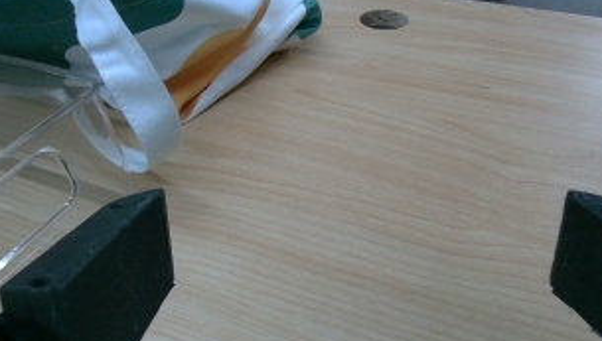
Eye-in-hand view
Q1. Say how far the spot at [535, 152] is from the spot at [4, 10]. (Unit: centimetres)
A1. Around 32.6 cm.

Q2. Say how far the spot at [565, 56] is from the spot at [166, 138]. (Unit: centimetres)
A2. Around 34.2 cm.

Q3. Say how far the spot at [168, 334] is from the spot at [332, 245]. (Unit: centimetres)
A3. Around 8.9 cm.

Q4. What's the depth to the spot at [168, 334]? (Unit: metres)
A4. Depth: 0.192 m.

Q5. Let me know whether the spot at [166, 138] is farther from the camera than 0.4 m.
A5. no

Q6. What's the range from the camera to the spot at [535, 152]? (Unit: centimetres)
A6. It's 27.3 cm away.

